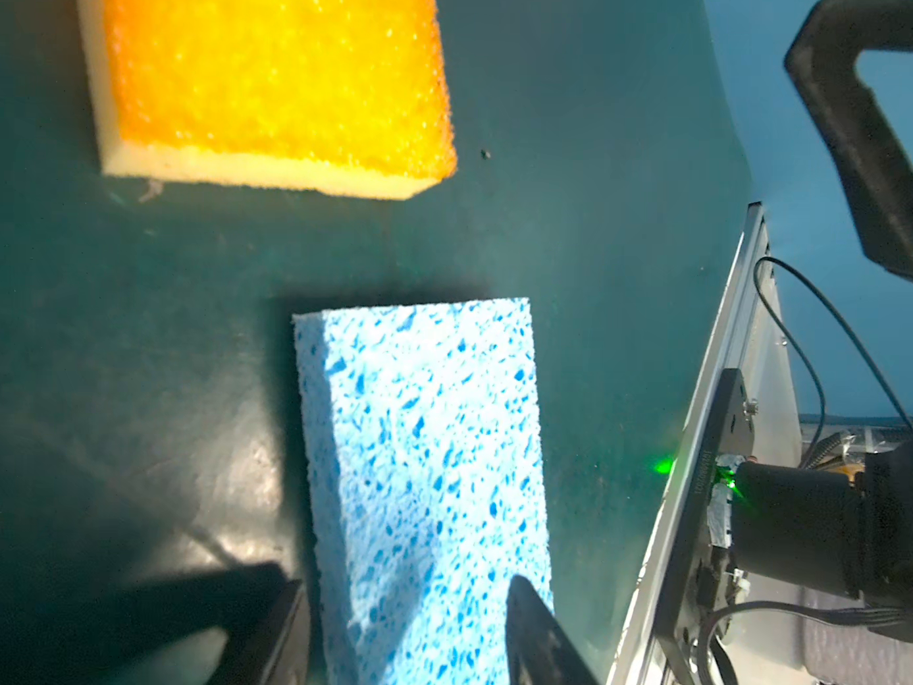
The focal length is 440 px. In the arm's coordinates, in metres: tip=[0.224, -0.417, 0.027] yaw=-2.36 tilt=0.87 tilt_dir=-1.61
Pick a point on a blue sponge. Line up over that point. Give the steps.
Blue sponge: pixel (426, 488)
Where the gripper would land: (388, 592)
Error right in the picture ≈ 0.011 m
Error up in the picture ≈ 0.020 m
Picture right, in the arm's axes = (cos(yaw), sin(yaw)) = (cos(-2.36), sin(-2.36)) = (-0.710, -0.704)
Picture up, in the arm's axes = (-sin(yaw), cos(yaw)) = (0.704, -0.710)
Move = error right · picture right + error up · picture up = 0.011 · (-0.710, -0.704) + 0.020 · (0.704, -0.710) = (0.006, -0.022) m
New position = tip + move = (0.224, -0.417) + (0.006, -0.022) = (0.230, -0.439) m
Length of the move = √(0.006² + (-0.022)²) = 0.023 m
Already lined up (within 0.02 m)? 0.023 ≥ 0.02, so no
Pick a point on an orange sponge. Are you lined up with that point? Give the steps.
Orange sponge: pixel (260, 43)
Where the gripper would land: (388, 592)
Error right in the picture ≈ -0.035 m
Error up in the picture ≈ 0.098 m
Picture right, in the arm's axes = (cos(yaw), sin(yaw)) = (cos(-2.36), sin(-2.36)) = (-0.710, -0.704)
Picture up, in the arm's axes = (-sin(yaw), cos(yaw)) = (0.704, -0.710)
Move = error right · picture right + error up · picture up = -0.035 · (-0.710, -0.704) + 0.098 · (0.704, -0.710) = (0.094, -0.045) m
New position = tip + move = (0.224, -0.417) + (0.094, -0.045) = (0.318, -0.462) m
Length of the move = √(0.094² + (-0.045)²) = 0.104 m
Lined up (within 0.02 m)? 0.104 ≥ 0.02, so no
